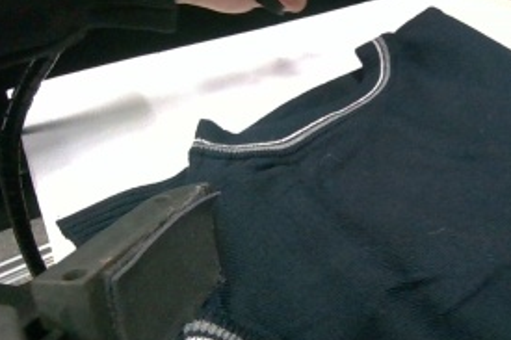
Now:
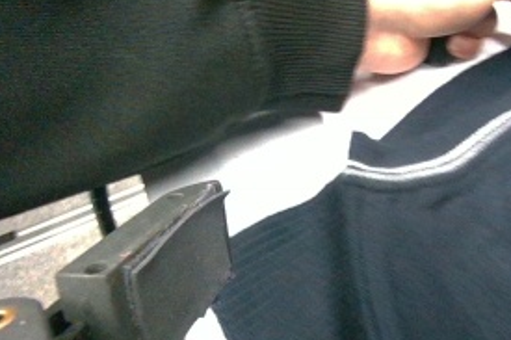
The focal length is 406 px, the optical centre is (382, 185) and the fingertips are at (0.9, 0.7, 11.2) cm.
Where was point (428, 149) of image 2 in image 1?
[265, 135]
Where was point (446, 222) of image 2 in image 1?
[265, 177]
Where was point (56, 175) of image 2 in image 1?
out of view
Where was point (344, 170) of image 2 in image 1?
[192, 144]
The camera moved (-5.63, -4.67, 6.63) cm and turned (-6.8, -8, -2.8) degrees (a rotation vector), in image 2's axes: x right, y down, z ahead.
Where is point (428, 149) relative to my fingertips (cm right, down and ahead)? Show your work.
Same point in image 1: (265, 135)
Lens distortion: small
Without the rotation = (265, 135) rotated by (6.8, 8, 2.8) degrees = (326, 83)
Disparity in x = 326 - 428 = -102 px
Pixels from centre = 326 - 382 = -56 px
Depth = (focal length × move right - pixels from centre × move ahead) / disparity = (406 × (-5.63) - (-56) × 6.63) / (-102) = (-2285.78 - (-371.28)) / (-102) = -1914.5 / (-102) = 18.8 cm
Right of the camera = (x - centre x) × depth / focal length = (428 - 382) × 18.8 / 406 = 2.1 cm
Down from the camera = (y - centre y) × depth / focal length = (149 - 185) × 18.8 / 406 = -1.7 cm
Offset = (right, down, depth) - fingertips = (2.1, -1.7, 18.8) - (0.9, 0.7, 11.2) = (1.2, -2.4, 7.6) cm
Between the fingers? no
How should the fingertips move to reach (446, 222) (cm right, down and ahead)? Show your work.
Same point in image 1: (265, 177)
Lens distortion: small
Without the rotation = (265, 177) rotated by (6.8, 8, 2.8) degrees = (325, 125)
Disparity in x = 325 - 446 = -121 px
Pixels from centre = 325 - 382 = -57 px
Depth = (focal length × move right - pixels from centre × move ahead) / disparity = (406 × (-5.63) - (-57) × 6.63) / (-121) = (-2285.78 - (-377.91)) / (-121) = -1907.87 / (-121) = 15.8 cm
Right of the camera = (x - centre x) × depth / focal length = (446 - 382) × 15.8 / 406 = 2.5 cm
Down from the camera = (y - centre y) × depth / focal length = (222 - 185) × 15.8 / 406 = 1.4 cm
Offset = (right, down, depth) - fingertips = (2.5, 1.4, 15.8) - (0.9, 0.7, 11.2) = (1.6, 0.7, 4.6) cm
Between the fingers? no
